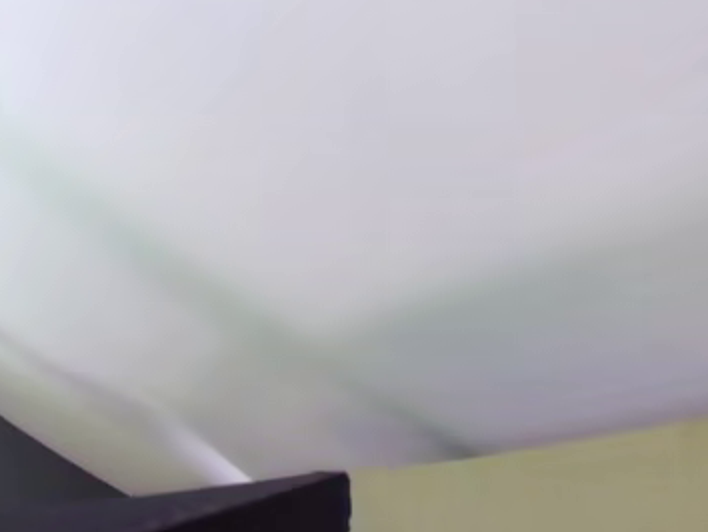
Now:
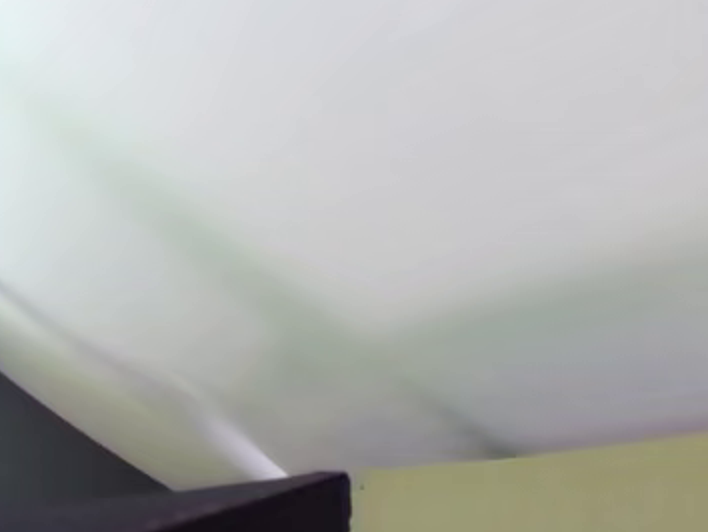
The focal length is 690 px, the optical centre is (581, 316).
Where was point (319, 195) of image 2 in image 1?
[254, 197]
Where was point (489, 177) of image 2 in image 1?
[421, 170]
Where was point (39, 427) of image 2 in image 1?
[6, 444]
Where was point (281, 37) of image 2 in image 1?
[204, 36]
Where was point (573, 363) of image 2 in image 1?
[523, 358]
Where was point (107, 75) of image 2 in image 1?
[40, 85]
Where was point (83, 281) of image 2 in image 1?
[35, 295]
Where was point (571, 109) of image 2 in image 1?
[498, 95]
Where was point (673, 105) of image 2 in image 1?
[604, 85]
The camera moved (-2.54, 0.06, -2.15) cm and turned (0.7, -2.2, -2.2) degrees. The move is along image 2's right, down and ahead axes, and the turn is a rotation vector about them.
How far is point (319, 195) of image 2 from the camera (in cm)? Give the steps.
Match in image 1: (254, 197)
Lens distortion: too large to triangulate
Estimated depth ~ 59.0 cm
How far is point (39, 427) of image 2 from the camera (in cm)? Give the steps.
Match in image 1: (6, 444)
Lens distortion: too large to triangulate
Estimated depth ~ 124.6 cm
